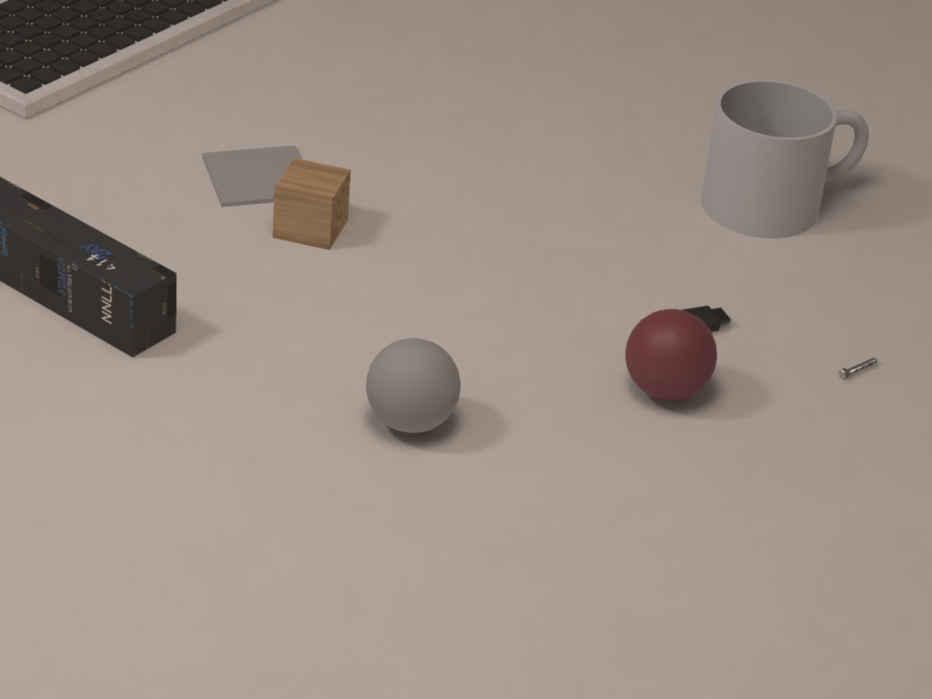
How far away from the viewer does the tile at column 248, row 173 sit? 1.65 metres
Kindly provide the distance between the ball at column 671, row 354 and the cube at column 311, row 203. 0.28 metres
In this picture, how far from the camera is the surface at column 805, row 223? 1.64 metres
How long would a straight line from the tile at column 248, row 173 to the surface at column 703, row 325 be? 0.37 metres
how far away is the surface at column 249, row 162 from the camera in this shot 1.66 metres
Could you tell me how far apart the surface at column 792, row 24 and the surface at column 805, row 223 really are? 0.32 metres
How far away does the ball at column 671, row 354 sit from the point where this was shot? 1.44 metres
